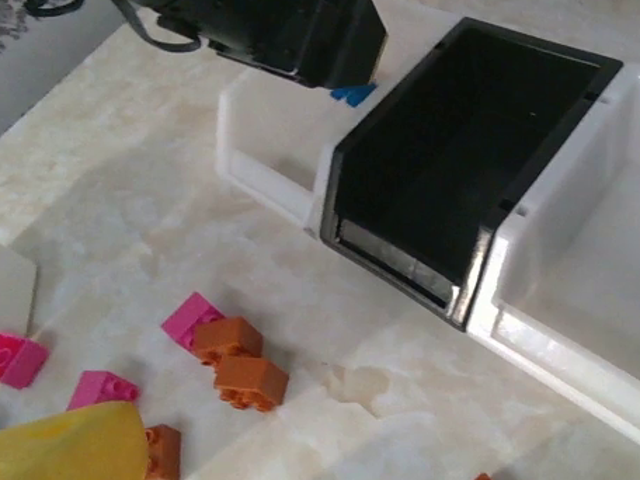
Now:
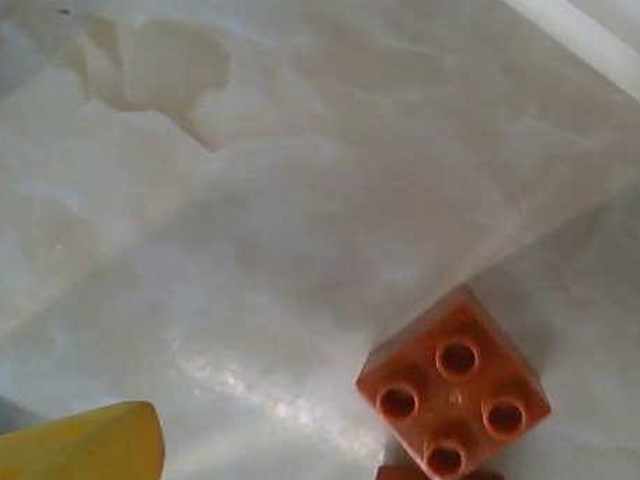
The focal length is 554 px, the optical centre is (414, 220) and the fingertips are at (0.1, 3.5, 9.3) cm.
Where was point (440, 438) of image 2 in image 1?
out of view
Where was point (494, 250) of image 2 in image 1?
[501, 461]
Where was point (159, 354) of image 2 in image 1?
out of view
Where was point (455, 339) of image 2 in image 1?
out of view
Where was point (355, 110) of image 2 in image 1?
[439, 400]
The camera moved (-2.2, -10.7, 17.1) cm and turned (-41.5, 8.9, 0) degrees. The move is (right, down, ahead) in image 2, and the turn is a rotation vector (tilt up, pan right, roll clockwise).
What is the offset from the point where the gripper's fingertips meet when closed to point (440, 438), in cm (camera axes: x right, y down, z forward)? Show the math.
Match in image 1: out of view, so can't triangulate
Depth ~ 11.8 cm
Right of the camera = (x - centre x) * depth / focal length = (440 - 414) * 11.8 / 554 = 0.6 cm
Down from the camera = (y - centre y) * depth / focal length = (438 - 220) * 11.8 / 554 = 4.6 cm
From the fingertips = (right, down, depth) - fingertips = (0.6, 4.6, 11.8) - (0.1, 3.5, 9.3) = (0.5, 1.1, 2.5) cm
Between the fingers? no
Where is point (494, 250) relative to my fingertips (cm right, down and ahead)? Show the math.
Match in image 1: (501, 461)
Lens distortion: small
Without the rotation = (501, 461) rotated by (41.5, -8.9, 0) degrees = (409, 39)
Shift in y = 39 - 250 = -211 px
Pixels from centre = 39 - 220 = -181 px
Depth = (focal length * move down - pixels from centre * move ahead) / shift = (554 * (-10.7) - (-181) * 17.1) / (-211) = (-5927.8 - (-3095.1)) / (-211) = -2832.7 / (-211) = 13.4 cm
Right of the camera = (x - centre x) * depth / focal length = (494 - 414) * 13.4 / 554 = 1.9 cm
Down from the camera = (y - centre y) * depth / focal length = (250 - 220) * 13.4 / 554 = 0.7 cm
From the fingertips = (right, down, depth) - fingertips = (1.9, 0.7, 13.4) - (0.1, 3.5, 9.3) = (1.8, -2.8, 4.1) cm
Between the fingers? no
